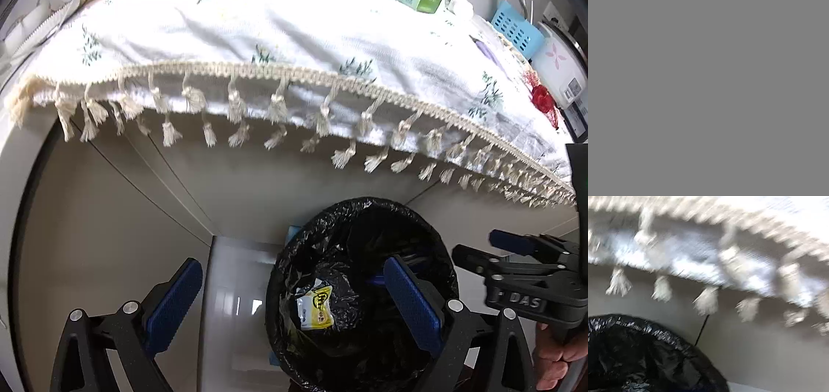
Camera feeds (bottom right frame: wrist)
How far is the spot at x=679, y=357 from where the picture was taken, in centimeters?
24.0 centimeters
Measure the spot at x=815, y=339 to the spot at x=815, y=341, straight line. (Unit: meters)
0.005 meters
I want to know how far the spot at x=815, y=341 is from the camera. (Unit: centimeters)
24.3 centimeters
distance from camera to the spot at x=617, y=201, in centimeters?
7.6 centimeters
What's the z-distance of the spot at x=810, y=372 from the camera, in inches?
13.8 inches
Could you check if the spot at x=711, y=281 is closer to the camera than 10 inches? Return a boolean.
true
